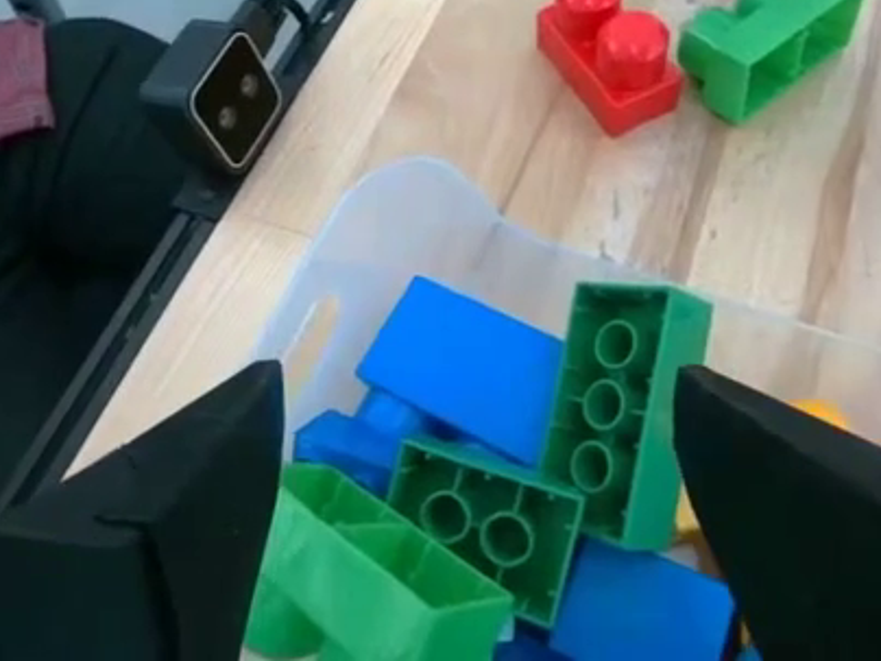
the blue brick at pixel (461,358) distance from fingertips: 10.3 cm
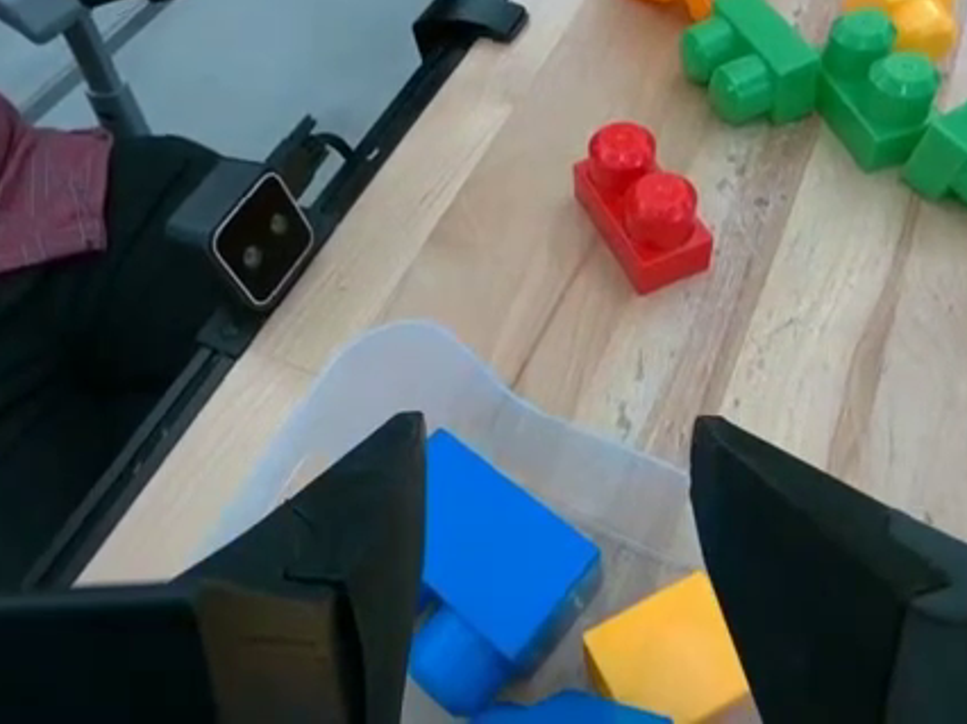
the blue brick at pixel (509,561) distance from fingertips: 10.7 cm
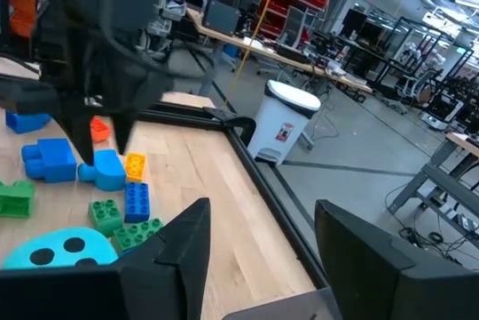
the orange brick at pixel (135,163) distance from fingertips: 40.0 cm
